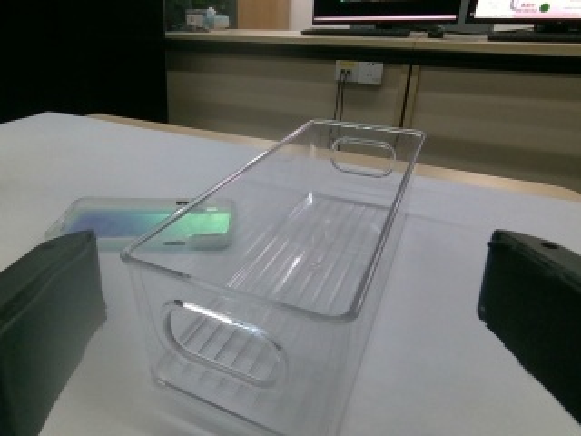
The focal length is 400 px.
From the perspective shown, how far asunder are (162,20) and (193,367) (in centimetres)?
148.0

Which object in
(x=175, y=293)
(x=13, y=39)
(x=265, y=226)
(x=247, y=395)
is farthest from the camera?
(x=13, y=39)

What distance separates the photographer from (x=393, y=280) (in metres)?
0.272

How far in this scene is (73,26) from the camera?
1.067 m

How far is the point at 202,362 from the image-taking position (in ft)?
0.546

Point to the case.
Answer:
(146, 222)

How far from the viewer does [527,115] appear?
1.364 metres

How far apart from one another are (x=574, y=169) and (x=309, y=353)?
1.577 metres

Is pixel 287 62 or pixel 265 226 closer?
pixel 265 226

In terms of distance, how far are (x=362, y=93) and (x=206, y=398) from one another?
1.458 meters

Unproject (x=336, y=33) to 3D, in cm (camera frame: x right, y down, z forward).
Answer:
(17.7, -71.6, 155.1)

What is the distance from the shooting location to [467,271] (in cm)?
28.5

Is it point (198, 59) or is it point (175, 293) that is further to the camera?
point (198, 59)

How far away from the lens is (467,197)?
0.397 metres

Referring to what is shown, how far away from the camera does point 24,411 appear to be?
0.059 meters

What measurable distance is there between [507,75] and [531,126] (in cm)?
18.9

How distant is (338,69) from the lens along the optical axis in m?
1.471

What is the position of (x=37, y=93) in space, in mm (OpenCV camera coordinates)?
(-682, -336, 998)
